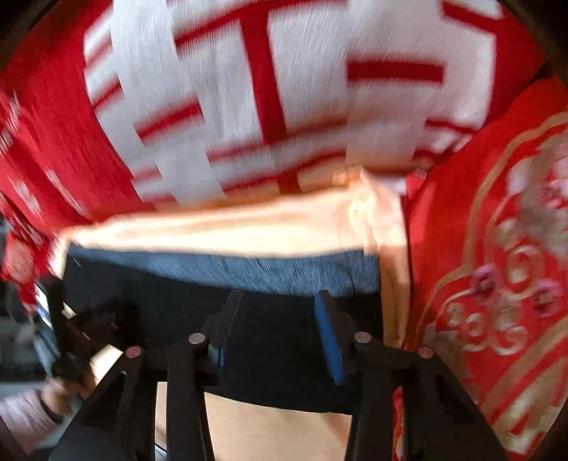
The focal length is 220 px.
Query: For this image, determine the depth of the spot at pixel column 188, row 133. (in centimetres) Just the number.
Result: 14.4
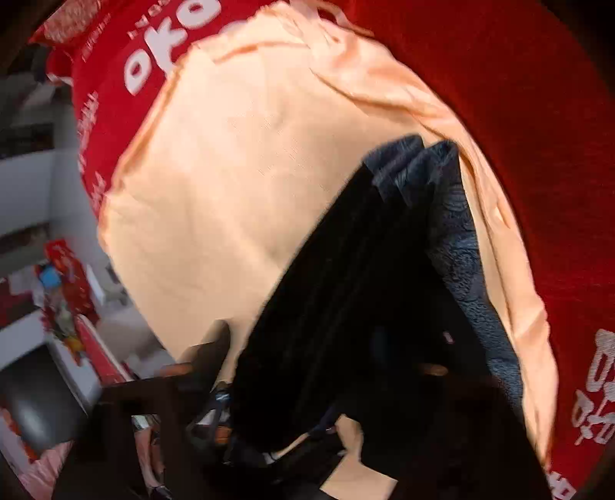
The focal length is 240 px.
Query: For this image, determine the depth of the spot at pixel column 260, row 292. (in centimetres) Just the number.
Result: 23.8
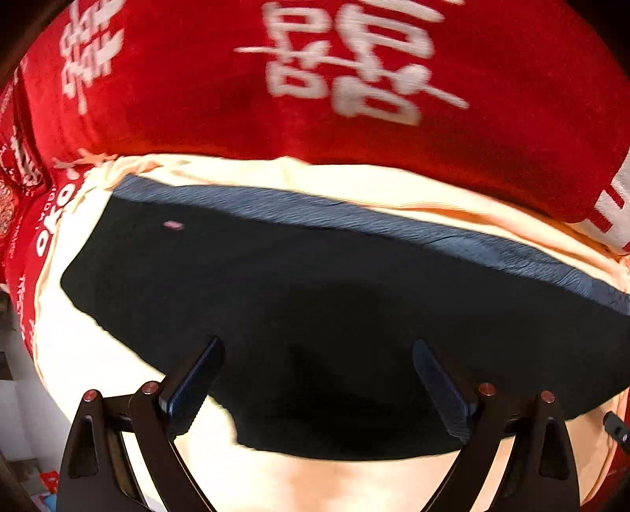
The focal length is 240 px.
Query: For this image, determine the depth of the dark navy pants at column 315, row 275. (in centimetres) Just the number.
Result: 22.4
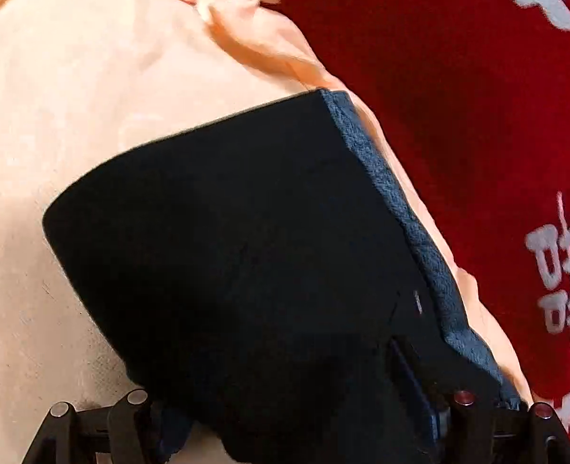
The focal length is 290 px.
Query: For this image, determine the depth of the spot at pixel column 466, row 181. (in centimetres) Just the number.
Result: 19.3
